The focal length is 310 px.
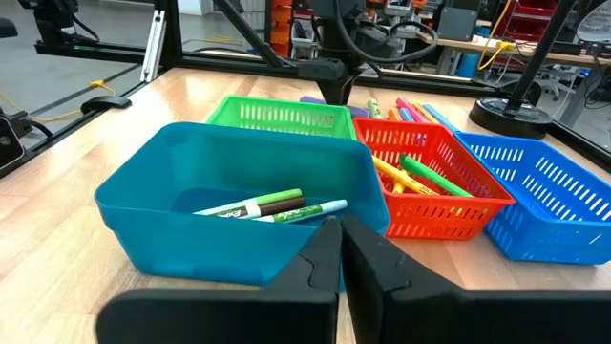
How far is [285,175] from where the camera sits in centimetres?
29.7

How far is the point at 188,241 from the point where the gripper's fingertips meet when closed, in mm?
120

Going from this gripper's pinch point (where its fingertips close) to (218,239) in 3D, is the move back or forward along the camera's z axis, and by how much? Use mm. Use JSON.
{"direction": "forward", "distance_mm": 80}

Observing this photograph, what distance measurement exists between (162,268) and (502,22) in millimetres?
4434

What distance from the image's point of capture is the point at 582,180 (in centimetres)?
30.5

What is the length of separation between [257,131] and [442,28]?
2230mm

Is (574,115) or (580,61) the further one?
(574,115)

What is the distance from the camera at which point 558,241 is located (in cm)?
24.6

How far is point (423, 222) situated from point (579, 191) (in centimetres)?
17.7

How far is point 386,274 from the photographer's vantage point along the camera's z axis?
0.216 feet

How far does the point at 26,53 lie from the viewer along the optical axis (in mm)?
3185

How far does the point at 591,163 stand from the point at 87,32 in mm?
962

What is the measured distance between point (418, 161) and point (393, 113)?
153 millimetres

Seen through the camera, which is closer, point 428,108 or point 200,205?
point 200,205

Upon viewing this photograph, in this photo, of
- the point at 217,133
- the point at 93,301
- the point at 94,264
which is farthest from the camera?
the point at 217,133

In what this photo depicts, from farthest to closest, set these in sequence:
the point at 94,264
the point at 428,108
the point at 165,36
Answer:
the point at 165,36 → the point at 428,108 → the point at 94,264

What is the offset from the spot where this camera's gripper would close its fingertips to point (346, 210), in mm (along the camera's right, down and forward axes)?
(26, 14, 185)

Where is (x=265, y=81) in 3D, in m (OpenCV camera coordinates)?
(-0.084, -0.191, 0.634)

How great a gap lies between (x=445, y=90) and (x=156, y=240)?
673 millimetres

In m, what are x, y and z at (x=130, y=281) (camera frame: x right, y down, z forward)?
(-0.122, 0.072, 0.214)

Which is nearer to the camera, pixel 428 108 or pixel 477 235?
pixel 477 235

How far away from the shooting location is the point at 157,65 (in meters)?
0.59

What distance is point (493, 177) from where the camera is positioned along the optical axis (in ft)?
0.89

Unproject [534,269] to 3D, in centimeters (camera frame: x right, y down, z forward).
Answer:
(19.4, 8.0, 26.5)

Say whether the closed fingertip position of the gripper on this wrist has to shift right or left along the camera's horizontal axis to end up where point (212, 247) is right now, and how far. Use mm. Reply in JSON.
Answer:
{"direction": "left", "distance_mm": 69}

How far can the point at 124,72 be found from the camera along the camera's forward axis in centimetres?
285.3

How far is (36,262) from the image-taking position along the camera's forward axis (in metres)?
0.22
